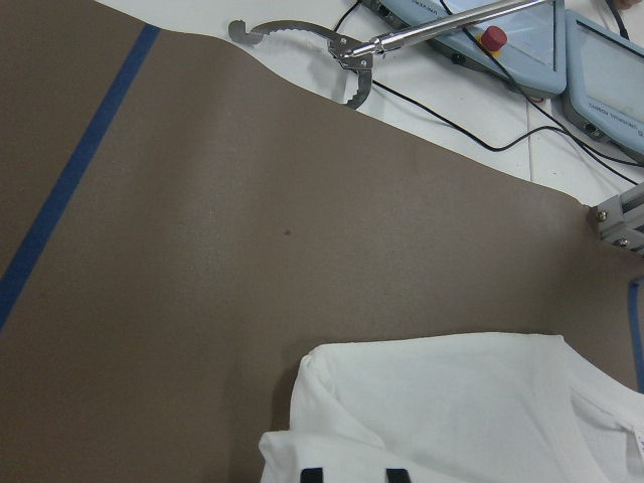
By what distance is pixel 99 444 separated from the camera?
203 mm

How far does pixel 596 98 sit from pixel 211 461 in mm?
659

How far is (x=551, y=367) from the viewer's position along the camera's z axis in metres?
0.31

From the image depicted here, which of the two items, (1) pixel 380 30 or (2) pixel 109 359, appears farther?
(1) pixel 380 30

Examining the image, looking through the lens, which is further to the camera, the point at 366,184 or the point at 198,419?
the point at 366,184

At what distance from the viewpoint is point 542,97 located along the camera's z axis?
611mm

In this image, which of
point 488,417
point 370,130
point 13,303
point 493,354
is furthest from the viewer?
point 370,130

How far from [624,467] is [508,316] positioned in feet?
0.39

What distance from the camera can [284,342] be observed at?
251 millimetres

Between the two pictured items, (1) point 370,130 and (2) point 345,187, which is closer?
(2) point 345,187

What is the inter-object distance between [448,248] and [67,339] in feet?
0.76

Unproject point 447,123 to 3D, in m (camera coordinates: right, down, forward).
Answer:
(0.143, -0.139, 0.536)

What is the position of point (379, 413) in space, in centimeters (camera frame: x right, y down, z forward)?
(3.1, 9.1, 25.3)

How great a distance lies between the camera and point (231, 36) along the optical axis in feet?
1.52

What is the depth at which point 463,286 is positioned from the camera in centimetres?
31.1

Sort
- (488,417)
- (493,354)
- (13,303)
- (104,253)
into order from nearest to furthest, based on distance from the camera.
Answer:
(13,303) → (104,253) → (488,417) → (493,354)

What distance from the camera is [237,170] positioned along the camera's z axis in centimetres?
28.5

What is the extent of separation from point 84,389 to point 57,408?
12 mm

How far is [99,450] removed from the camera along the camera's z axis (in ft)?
0.66

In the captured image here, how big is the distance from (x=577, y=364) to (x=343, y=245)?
181 millimetres

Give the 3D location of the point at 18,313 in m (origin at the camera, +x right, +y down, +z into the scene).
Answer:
(-0.138, 0.031, 0.212)

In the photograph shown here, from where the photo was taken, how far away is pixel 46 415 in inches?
7.88

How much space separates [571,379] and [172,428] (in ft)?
0.83
